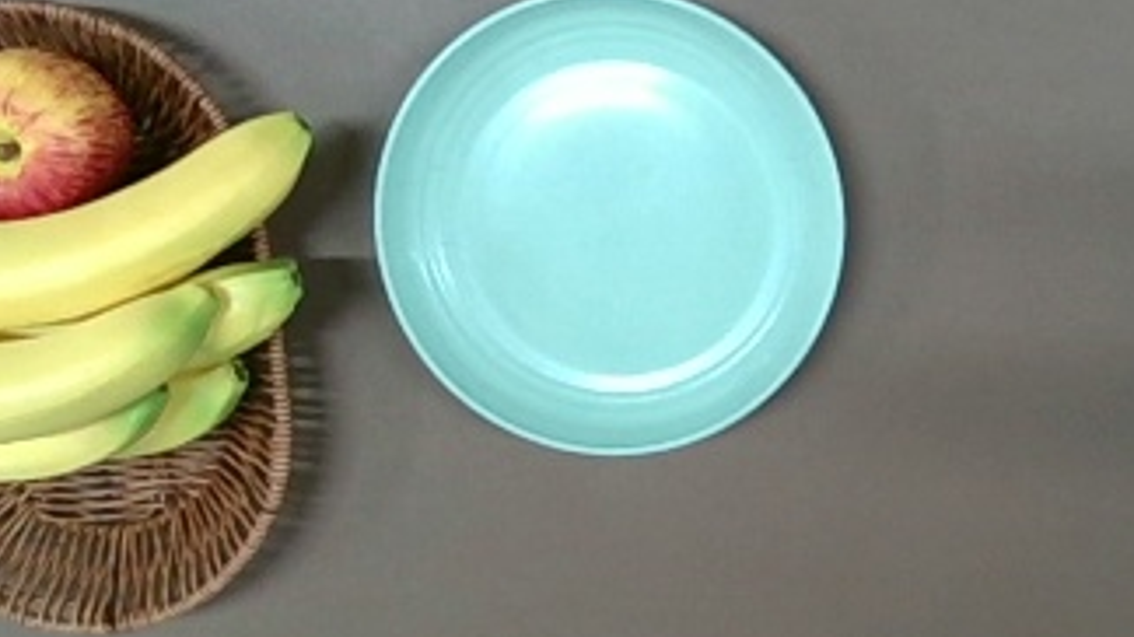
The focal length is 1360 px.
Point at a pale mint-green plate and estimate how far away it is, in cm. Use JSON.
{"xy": [610, 225], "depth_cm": 58.9}
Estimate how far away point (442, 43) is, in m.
0.584
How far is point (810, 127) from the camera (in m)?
0.560
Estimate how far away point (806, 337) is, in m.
0.574
